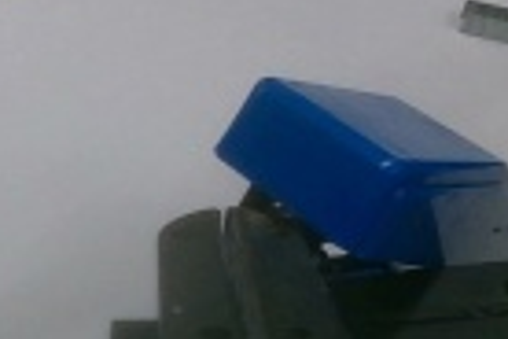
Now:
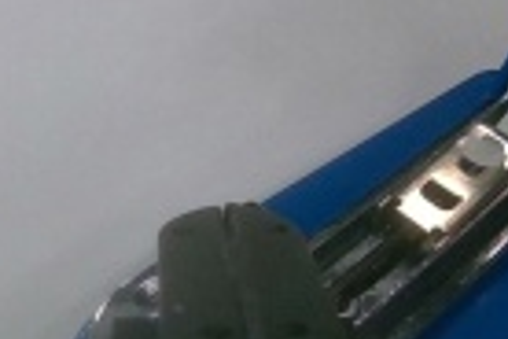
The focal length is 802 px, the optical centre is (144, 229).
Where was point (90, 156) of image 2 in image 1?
[83, 283]
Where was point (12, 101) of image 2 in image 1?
[15, 229]
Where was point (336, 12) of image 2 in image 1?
hidden
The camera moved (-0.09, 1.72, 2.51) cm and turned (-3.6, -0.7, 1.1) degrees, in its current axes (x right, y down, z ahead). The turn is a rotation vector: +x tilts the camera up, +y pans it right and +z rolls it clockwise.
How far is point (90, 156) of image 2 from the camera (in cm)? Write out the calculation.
Same point in image 1: (83, 283)
Lens distortion: small
Corrected for the turn = (83, 283) rotated by (3.6, 0.7, -1.1) degrees = (94, 234)
Shift in y = 234 - 156 = 78 px
Pixels from centre = 234 - 229 = 5 px
Depth = (focal length × move down - pixels from centre × move ahead) / shift = (802 × 1.72 - 5 × 2.51) / 78 = (1379.44 - 12.55) / 78 = 1366.89 / 78 = 17.5 cm
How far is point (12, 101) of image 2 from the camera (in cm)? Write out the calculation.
Same point in image 1: (15, 229)
Lens distortion: small
Corrected for the turn = (15, 229) rotated by (3.6, 0.7, -1.1) degrees = (24, 181)
Shift in y = 181 - 101 = 80 px
Pixels from centre = 181 - 229 = -48 px
Depth = (focal length × move down - pixels from centre × move ahead) / shift = (802 × 1.72 - (-48) × 2.51) / 80 = (1379.44 - (-120.48)) / 80 = 1499.92 / 80 = 18.7 cm
